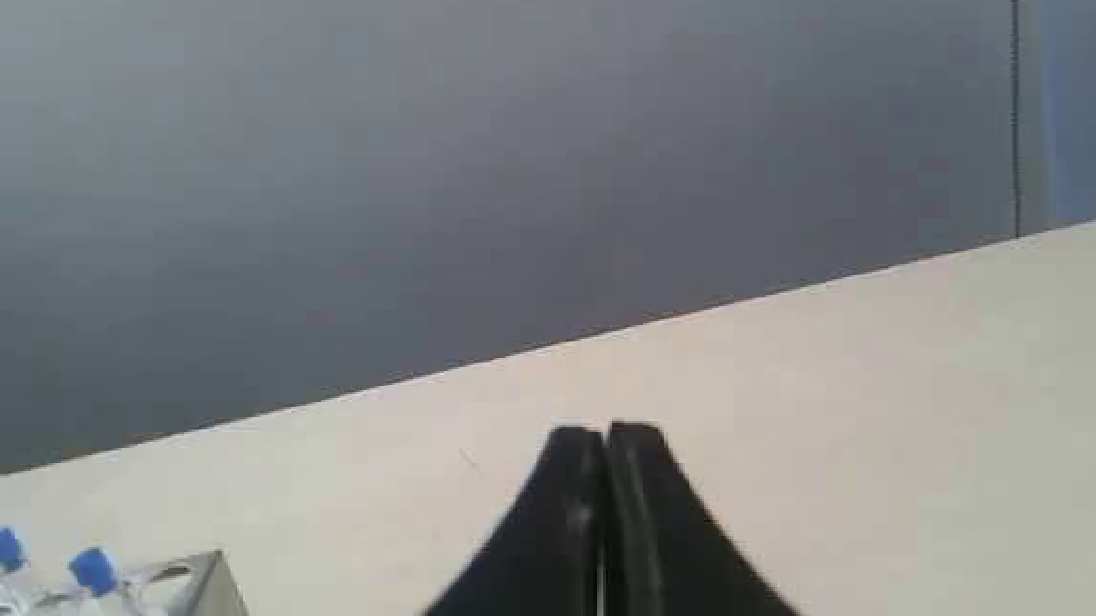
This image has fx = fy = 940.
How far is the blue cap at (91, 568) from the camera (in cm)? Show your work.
Real size: about 1.8 cm
Edges: (82, 554), (108, 592)
Size in the image = sqrt((108 - 82)^2 + (592 - 554)^2) = 46 px
Distance from the camera = focal length * real size / size in the image = 940 * 1.8 / 46 = 36.8 cm
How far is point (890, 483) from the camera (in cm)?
47.3
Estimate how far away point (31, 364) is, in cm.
89.4
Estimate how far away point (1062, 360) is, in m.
0.537
